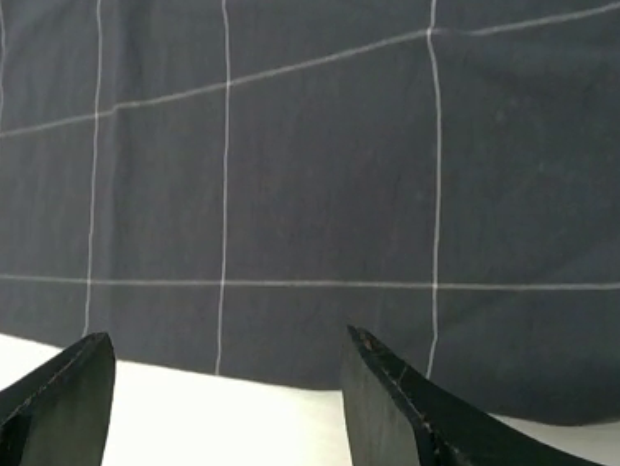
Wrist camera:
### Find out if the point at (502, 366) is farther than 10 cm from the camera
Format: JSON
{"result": true}

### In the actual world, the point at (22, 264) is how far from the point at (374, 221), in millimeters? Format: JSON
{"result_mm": 236}

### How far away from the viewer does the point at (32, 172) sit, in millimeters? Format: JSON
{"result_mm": 372}

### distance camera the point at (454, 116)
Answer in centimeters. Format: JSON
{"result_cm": 22.8}

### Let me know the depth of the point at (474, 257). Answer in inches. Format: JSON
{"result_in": 8.7}

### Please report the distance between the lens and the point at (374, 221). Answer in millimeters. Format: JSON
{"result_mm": 244}

